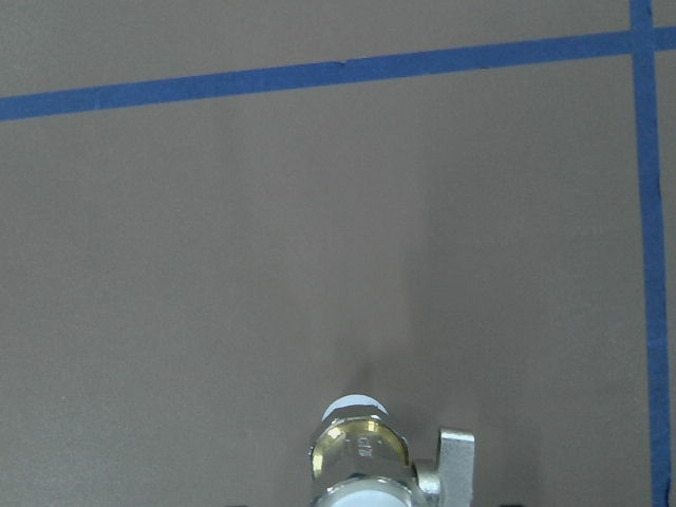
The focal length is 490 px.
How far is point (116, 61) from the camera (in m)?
0.218
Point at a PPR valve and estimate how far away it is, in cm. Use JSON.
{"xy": [362, 467], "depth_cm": 16.2}
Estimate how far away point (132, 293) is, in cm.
23.0
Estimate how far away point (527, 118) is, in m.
0.222
